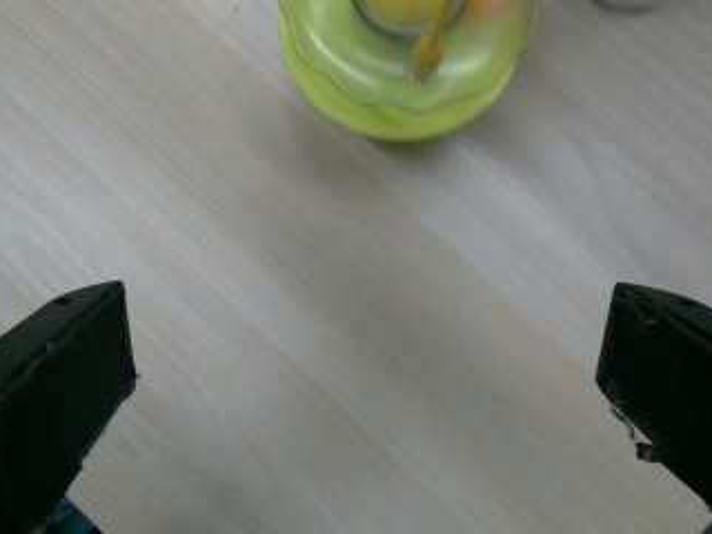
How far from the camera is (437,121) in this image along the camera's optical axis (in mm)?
164

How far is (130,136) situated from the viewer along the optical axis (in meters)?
0.201

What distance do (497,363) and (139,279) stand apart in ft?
0.504

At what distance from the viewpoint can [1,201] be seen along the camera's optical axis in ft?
0.650

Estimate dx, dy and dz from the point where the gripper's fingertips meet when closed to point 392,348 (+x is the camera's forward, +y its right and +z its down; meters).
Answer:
(0.089, 0.014, 0.027)

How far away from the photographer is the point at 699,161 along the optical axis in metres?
0.210

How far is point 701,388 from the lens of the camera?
71mm

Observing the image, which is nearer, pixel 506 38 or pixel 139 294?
pixel 506 38

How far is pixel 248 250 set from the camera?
0.201 metres

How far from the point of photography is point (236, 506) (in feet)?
0.645

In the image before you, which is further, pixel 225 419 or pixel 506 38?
pixel 225 419

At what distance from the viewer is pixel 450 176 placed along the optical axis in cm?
20.5

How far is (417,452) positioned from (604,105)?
0.164 m

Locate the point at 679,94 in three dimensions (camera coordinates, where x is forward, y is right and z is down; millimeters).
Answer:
(211, 135, -72)

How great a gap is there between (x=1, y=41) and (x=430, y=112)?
19.2cm

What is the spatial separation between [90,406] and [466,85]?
136 mm

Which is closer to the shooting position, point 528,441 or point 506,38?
point 506,38

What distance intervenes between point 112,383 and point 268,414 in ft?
0.413

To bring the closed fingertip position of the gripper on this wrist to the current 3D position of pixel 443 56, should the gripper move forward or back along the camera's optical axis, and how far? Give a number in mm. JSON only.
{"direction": "forward", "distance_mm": 38}

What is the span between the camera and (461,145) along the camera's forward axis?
206 mm

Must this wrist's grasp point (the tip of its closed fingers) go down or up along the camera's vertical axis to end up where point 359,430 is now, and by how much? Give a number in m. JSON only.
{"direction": "down", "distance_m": 0.061}

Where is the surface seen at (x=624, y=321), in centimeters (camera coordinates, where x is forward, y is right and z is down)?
(8.5, 4.5, 0.9)

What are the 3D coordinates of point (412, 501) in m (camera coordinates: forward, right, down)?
(0.199, 0.023, 0.096)

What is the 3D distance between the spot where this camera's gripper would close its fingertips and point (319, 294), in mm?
90

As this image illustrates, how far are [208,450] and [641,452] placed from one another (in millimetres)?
177
